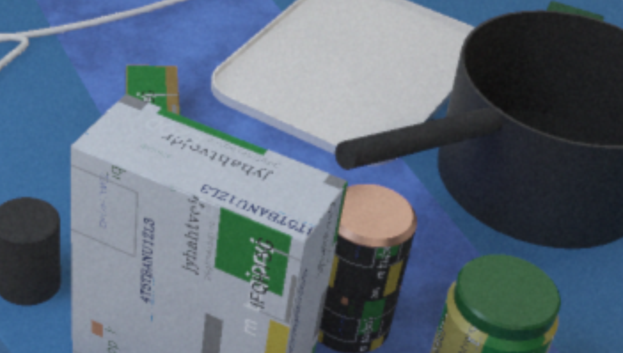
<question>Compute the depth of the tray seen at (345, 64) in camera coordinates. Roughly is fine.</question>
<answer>120 centimeters.</answer>
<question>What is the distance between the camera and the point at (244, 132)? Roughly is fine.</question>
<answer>110 centimeters.</answer>
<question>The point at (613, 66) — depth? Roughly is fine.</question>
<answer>112 centimeters.</answer>
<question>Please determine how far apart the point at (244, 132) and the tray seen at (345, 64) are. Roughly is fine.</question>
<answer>15 centimeters.</answer>
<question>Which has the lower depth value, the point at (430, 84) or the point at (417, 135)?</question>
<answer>The point at (417, 135).</answer>
